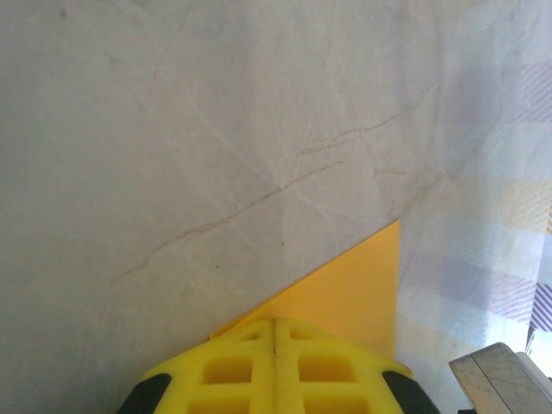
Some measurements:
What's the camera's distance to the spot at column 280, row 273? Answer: I'd estimate 94 mm.
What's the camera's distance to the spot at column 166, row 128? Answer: I'd estimate 65 mm.
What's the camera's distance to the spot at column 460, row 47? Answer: I'd estimate 155 mm.
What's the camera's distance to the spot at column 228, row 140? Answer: I'd estimate 75 mm.
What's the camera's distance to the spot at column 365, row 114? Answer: I'd estimate 111 mm.
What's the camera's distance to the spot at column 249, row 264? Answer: I'd estimate 85 mm.
